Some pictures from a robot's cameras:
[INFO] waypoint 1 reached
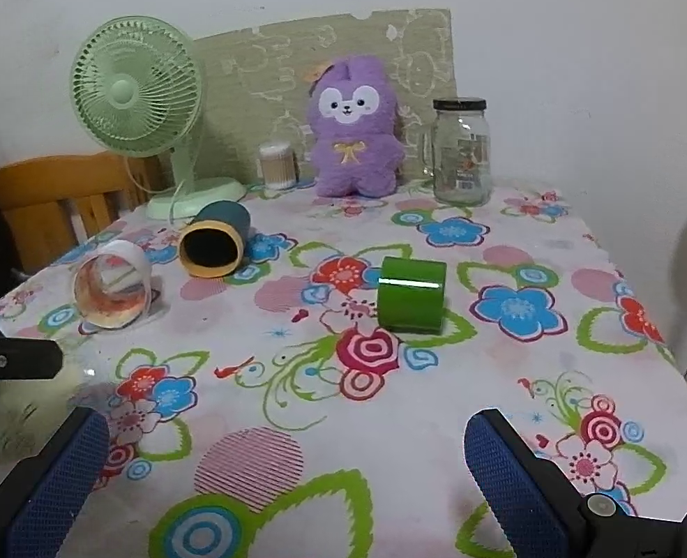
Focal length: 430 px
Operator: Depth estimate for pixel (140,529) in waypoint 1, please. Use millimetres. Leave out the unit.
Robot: 171
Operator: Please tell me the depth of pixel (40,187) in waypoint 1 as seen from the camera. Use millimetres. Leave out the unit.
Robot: 817
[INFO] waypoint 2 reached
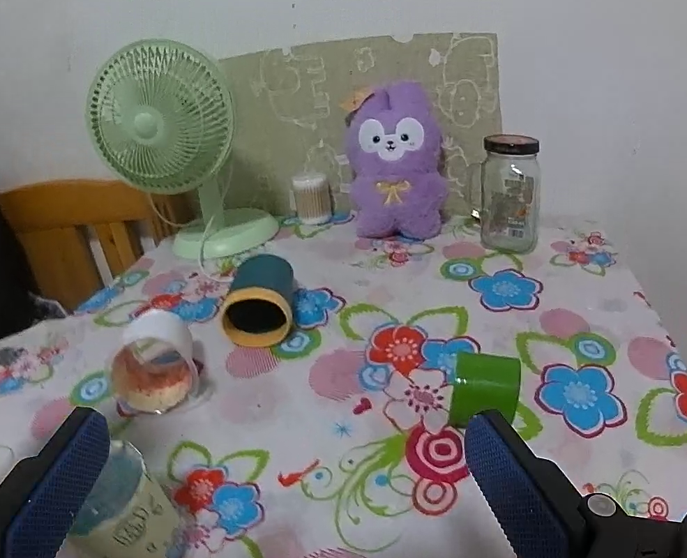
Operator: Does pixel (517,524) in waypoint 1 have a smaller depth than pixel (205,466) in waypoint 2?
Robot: yes
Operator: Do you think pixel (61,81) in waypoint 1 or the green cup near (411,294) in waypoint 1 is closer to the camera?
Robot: green cup near (411,294) in waypoint 1
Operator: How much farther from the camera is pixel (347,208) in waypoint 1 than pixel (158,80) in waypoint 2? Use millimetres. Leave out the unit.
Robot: 123
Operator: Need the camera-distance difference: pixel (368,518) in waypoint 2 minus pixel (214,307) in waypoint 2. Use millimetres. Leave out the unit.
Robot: -245
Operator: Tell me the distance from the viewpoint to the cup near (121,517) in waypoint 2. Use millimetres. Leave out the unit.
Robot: 168
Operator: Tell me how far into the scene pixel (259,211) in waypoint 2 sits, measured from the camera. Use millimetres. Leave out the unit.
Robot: 707
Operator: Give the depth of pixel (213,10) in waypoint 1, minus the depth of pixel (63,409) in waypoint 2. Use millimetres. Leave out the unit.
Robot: 293
